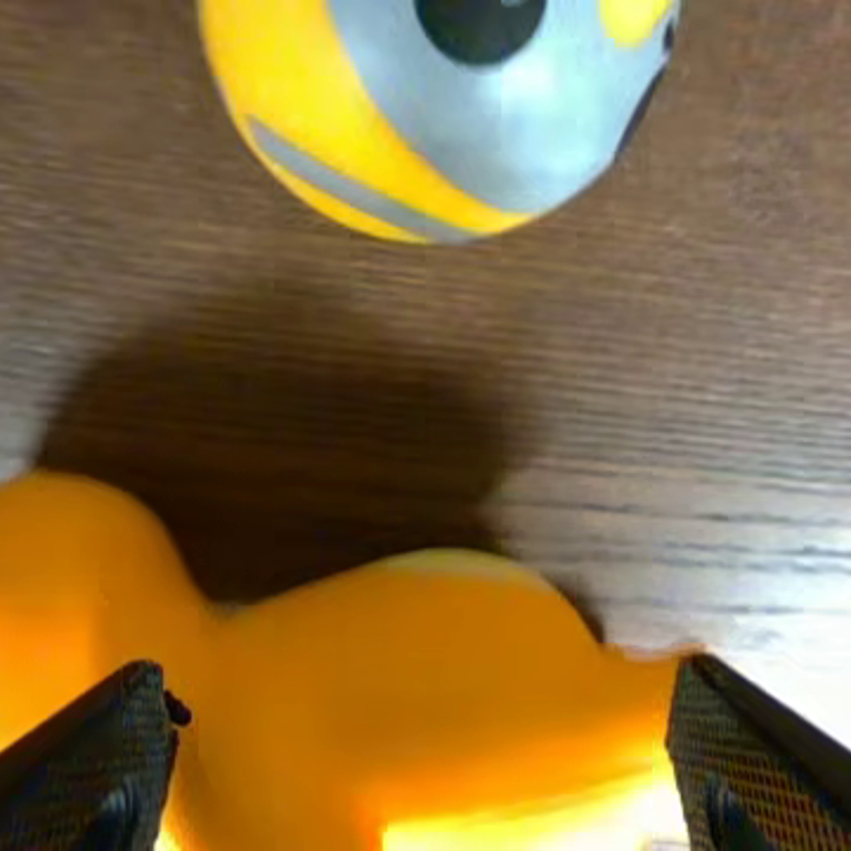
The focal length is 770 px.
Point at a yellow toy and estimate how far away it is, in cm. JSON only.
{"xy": [433, 114], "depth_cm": 8.0}
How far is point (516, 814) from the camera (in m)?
0.100
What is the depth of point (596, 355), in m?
0.144
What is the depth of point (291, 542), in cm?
15.8
